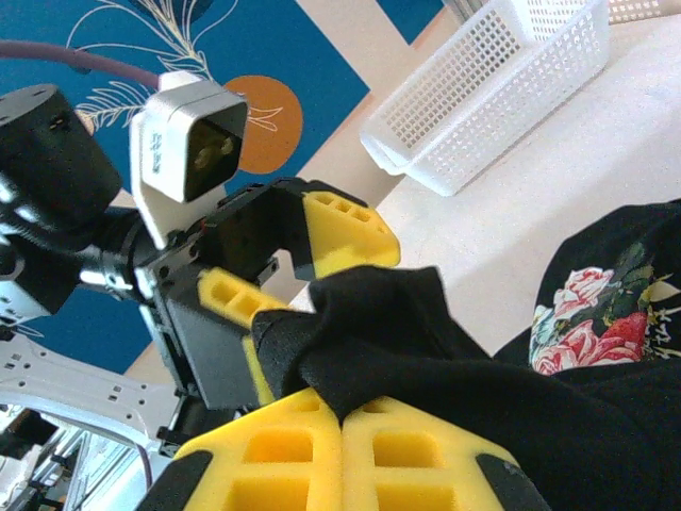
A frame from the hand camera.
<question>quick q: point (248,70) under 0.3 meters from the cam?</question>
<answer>No.</answer>
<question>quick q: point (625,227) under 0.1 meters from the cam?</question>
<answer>No.</answer>
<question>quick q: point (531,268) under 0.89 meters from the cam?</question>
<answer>Yes.</answer>
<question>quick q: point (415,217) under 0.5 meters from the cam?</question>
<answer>No.</answer>
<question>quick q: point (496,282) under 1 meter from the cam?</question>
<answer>Yes.</answer>
